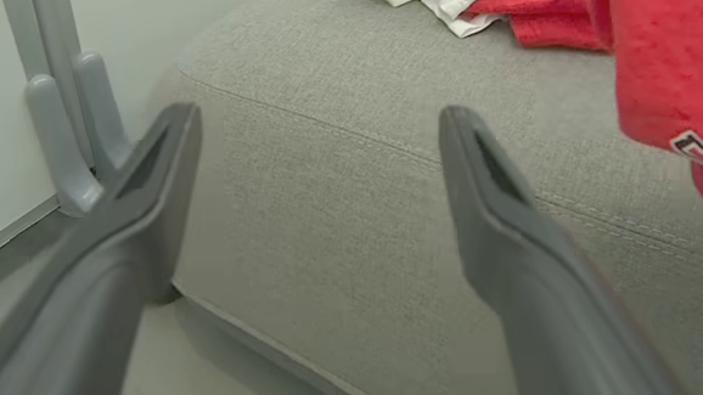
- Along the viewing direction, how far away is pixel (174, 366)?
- ~0.630 meters
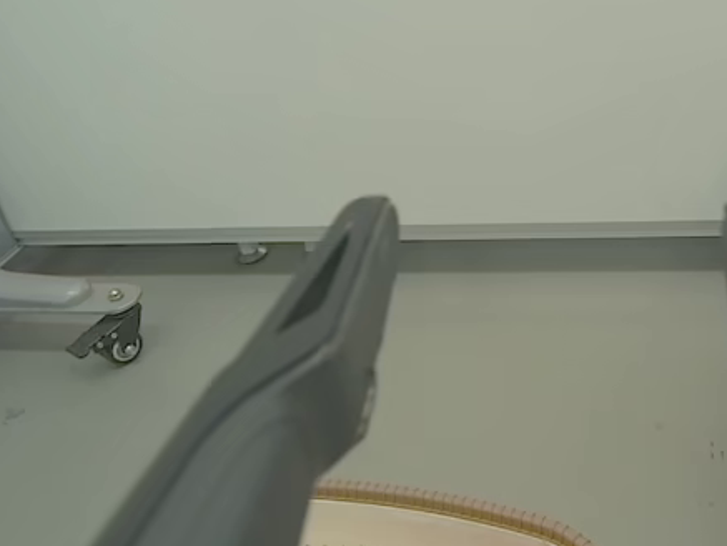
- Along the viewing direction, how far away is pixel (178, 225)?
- ~0.999 meters
